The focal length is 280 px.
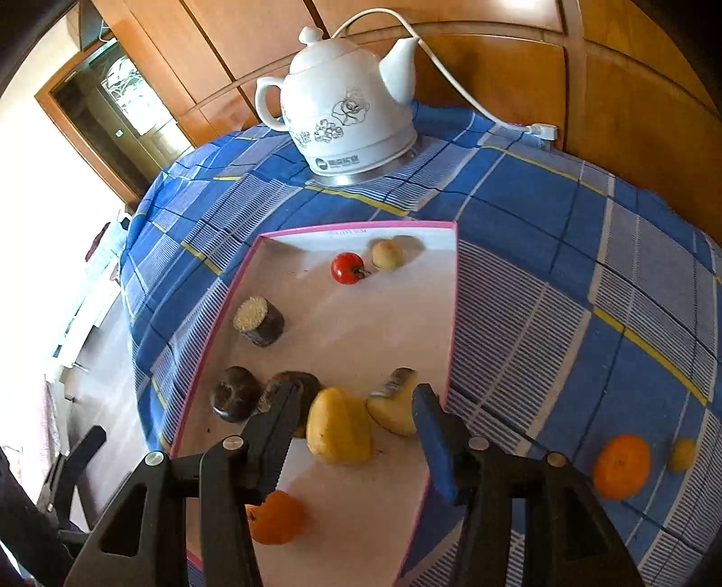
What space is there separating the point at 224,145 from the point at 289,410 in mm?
791

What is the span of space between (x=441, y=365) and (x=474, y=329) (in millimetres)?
35

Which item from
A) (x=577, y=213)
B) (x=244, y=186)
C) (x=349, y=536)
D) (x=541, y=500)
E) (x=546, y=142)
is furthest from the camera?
(x=244, y=186)

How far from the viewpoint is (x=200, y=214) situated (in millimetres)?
427

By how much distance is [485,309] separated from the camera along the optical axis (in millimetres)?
179

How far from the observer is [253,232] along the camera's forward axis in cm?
30.7

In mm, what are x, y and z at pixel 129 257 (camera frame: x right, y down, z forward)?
(-565, -145, 514)

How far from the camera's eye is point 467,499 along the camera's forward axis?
61mm

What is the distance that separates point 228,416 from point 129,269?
1.786 ft

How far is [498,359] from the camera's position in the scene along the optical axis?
162mm

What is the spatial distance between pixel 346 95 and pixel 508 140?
20.7cm

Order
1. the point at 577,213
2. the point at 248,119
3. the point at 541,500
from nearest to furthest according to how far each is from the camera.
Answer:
the point at 541,500, the point at 577,213, the point at 248,119

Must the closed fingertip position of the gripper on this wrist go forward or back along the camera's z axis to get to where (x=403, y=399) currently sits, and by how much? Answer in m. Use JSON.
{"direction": "forward", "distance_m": 0.019}

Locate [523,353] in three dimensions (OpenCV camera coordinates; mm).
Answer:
(111, 25, 158)

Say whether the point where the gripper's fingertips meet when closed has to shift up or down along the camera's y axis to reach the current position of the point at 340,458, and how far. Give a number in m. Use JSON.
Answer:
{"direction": "down", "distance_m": 0.042}

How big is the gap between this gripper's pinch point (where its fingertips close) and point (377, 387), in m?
0.050

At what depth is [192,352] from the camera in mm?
230

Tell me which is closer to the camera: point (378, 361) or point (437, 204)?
point (378, 361)

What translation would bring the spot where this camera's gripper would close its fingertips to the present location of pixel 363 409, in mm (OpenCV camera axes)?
(4, 18, 26)

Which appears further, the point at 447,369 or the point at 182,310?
the point at 182,310

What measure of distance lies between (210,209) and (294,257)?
237mm

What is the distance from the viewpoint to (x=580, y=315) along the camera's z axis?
152mm

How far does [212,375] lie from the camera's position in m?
0.212

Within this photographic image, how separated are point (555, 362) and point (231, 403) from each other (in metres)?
0.226

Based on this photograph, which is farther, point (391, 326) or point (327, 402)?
point (391, 326)

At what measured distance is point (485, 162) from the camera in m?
0.246

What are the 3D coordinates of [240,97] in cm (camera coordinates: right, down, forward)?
(-32.4, -61.4, 55.2)
